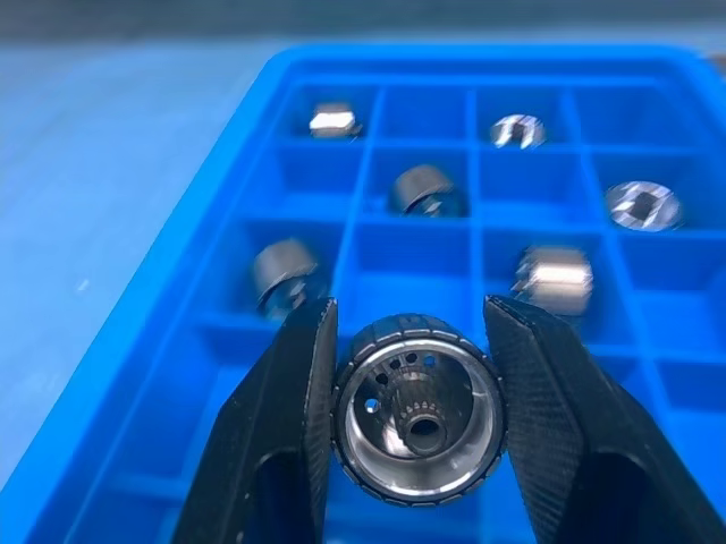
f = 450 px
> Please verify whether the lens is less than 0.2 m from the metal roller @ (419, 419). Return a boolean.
true
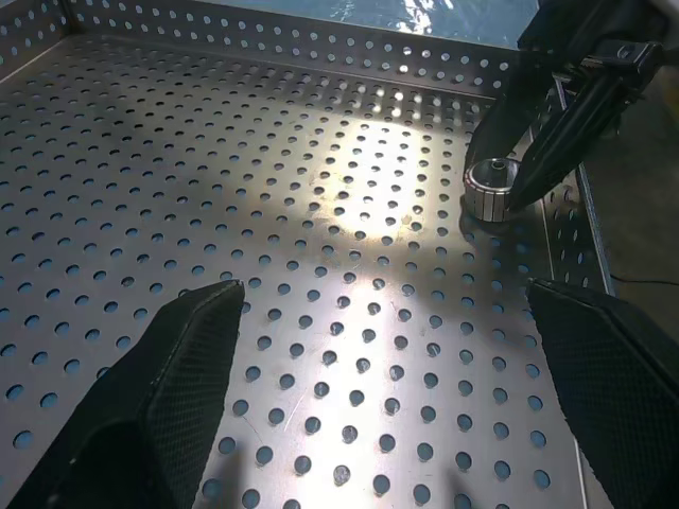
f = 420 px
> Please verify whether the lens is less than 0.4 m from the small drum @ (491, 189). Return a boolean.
true
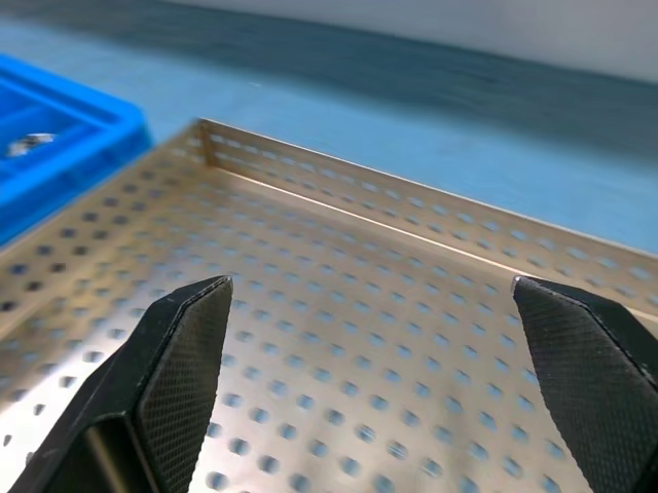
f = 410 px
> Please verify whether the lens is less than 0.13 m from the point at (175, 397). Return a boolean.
true
